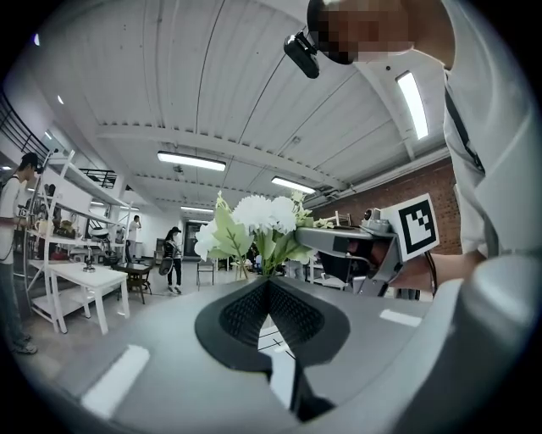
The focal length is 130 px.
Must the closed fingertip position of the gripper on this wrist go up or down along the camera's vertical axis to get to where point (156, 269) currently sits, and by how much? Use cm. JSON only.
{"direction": "down", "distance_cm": 215.1}

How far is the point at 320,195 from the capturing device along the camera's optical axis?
3.793m

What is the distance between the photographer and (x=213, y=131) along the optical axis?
5.821 ft

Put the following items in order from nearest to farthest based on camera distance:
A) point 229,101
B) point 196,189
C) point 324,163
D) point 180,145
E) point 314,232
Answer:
point 314,232 → point 229,101 → point 180,145 → point 324,163 → point 196,189

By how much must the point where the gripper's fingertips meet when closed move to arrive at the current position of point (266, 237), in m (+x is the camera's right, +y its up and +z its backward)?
(-0.011, 0.023, -0.056)

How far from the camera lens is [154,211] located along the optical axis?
4723 mm

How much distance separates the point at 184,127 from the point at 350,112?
2.528m

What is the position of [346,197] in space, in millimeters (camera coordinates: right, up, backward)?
(2346, 505, -3483)

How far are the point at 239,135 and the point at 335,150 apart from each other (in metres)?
1.822

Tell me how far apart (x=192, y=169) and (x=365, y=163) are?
4.125 metres

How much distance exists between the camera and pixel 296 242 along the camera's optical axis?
195 mm

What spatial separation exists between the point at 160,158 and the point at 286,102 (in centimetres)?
216.1

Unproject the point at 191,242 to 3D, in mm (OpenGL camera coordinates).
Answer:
(-3814, -1398, -5690)

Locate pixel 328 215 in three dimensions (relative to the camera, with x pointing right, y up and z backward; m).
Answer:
(1.971, -0.035, -4.021)

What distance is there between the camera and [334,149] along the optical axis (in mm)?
2153

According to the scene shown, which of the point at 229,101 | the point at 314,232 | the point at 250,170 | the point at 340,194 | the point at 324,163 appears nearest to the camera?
the point at 314,232

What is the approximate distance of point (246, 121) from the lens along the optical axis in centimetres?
164.1

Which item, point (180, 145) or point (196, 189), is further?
point (196, 189)

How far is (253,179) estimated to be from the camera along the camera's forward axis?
3387mm

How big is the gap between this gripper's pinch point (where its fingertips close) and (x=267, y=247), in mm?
59

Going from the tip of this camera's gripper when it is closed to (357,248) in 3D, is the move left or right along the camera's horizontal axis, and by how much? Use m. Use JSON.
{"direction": "right", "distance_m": 0.108}

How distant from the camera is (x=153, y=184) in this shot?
3.201m

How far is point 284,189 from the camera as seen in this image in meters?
3.980

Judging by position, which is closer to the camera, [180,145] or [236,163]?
[180,145]

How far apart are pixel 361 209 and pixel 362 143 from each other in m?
1.864

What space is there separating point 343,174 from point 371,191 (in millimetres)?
911

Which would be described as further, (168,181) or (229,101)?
(168,181)
